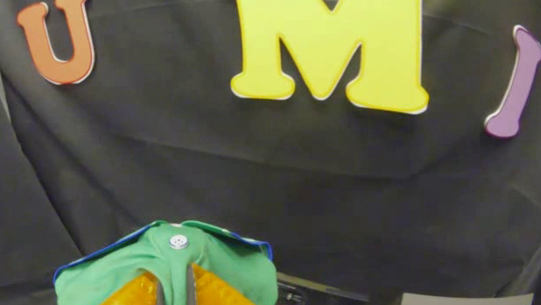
Depth of the spot at column 265, row 102 from the viewer? Answer: roughly 53.3 centimetres
If I'm looking through this camera, how far away is the green garment located at column 172, row 258? Answer: roughly 12.4 centimetres
Say the depth of the spot at column 301, row 74. Answer: roughly 47.8 centimetres
